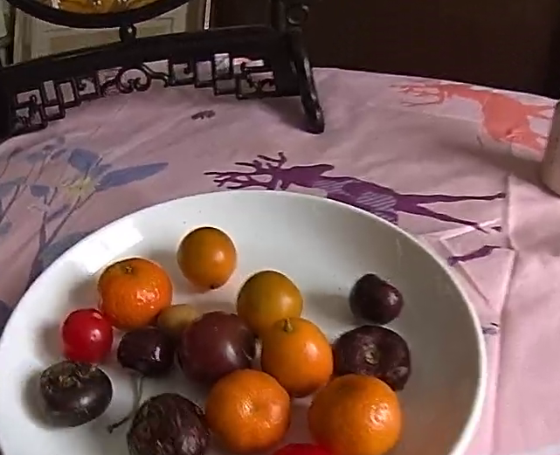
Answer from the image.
Range to the spot at pixel 479,335?
A: 5 inches B: 10 inches
Answer: B
Which of the spot at pixel 524,375 and the spot at pixel 308,305 is the camera farther from?
A: the spot at pixel 308,305 B: the spot at pixel 524,375
Answer: A
Which is farther from the spot the photo was taken from, the spot at pixel 190,210 or the spot at pixel 441,321?
A: the spot at pixel 441,321 B: the spot at pixel 190,210
Answer: B
Based on this photo, what's the distance between the spot at pixel 308,305 and the spot at pixel 441,321?
A: 3 inches B: 10 inches C: 6 inches D: 2 inches
Answer: A
Tell me the distance from the viewpoint to the spot at pixel 460,248.
A: 9 inches B: 6 inches C: 14 inches D: 4 inches
Answer: C
the depth at the spot at pixel 195,2?
A: 48 inches B: 29 inches C: 11 inches D: 18 inches
Answer: A
Give an estimate of the distance between the spot at pixel 524,375 and the spot at pixel 190,210.
A: 9 inches B: 6 inches
Answer: A
